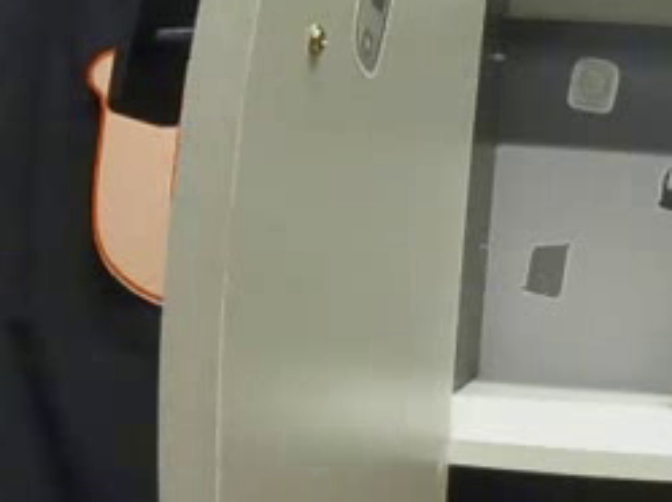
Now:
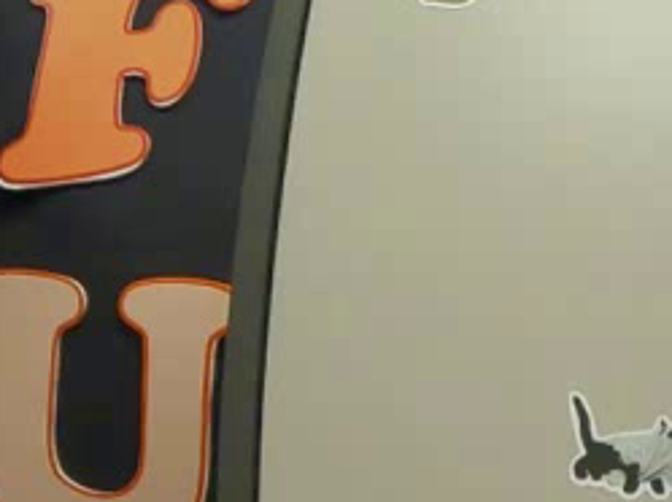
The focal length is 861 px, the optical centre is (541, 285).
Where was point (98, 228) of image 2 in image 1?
hidden
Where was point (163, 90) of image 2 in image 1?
out of view
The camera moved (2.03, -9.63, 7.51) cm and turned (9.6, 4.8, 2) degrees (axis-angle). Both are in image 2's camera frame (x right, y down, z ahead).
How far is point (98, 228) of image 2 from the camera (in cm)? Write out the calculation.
In image 1: hidden, so can't triangulate
Estimated depth ≈ 79.7 cm
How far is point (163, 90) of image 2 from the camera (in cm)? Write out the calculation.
In image 1: out of view, so can't triangulate
Estimated depth ≈ 84.4 cm
